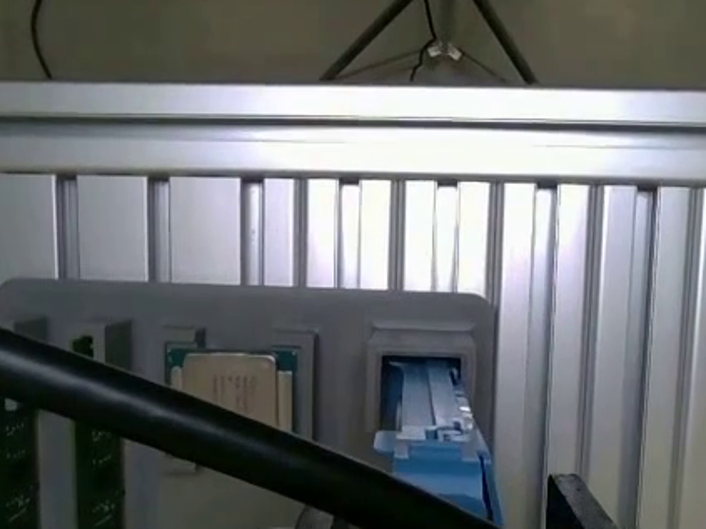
Q1. depth from camera for the chip at [242, 387]
No need to be exact.
A1. About 255 mm

Q2. Compare the depth of the spot at [388, 124] and the spot at [419, 17]; which is closer to the camera?
A2. The spot at [388, 124]

Q3. How far away does the spot at [80, 7] sit from the point where this was shot? No need to be exact.
A3. About 1188 mm

Q4. Estimate the distance between the camera and the spot at [539, 518]. No need to be exact.
A4. About 265 mm

Q5. Has the spot at [393, 384] got more than 130 mm of space between it and the camera?
A5. Yes

Q6. Depth to the spot at [211, 377], please. No need to be exact.
A6. About 256 mm

Q7. how far is it the spot at [393, 384] to the chip at [242, 387]
No need to be exact.
A7. About 62 mm

